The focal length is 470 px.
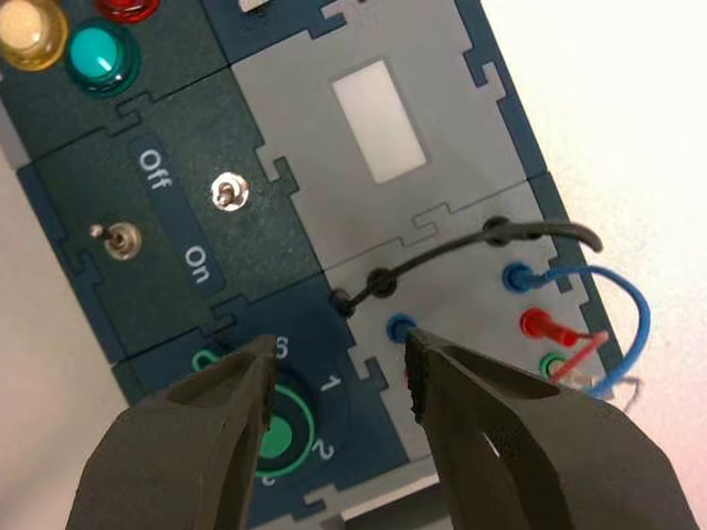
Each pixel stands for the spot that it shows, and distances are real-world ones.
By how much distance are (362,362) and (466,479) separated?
0.362ft

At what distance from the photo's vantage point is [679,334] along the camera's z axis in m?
0.310

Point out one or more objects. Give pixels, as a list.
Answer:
- blue-plugged lead (644, 317)
- black wire (453, 248)
- green knob (276, 436)

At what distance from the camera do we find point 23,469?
11.82 inches

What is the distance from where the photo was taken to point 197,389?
92 millimetres

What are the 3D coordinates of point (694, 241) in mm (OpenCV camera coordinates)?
(200, -14, 292)

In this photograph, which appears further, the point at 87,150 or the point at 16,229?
the point at 16,229

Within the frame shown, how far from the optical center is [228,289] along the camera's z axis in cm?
21.1

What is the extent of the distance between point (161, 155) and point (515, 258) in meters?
0.165

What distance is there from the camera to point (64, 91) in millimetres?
198

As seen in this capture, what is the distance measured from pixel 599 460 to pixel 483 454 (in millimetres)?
41

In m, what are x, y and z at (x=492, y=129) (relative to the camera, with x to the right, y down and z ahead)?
(0.060, -0.060, 0.211)

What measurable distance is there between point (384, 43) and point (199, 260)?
126 mm

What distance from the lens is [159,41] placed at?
0.198 m

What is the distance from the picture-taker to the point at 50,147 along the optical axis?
20.0cm

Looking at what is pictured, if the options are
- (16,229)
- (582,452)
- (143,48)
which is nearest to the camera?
(582,452)

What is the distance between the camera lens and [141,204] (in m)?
0.205

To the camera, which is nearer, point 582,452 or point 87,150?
point 582,452
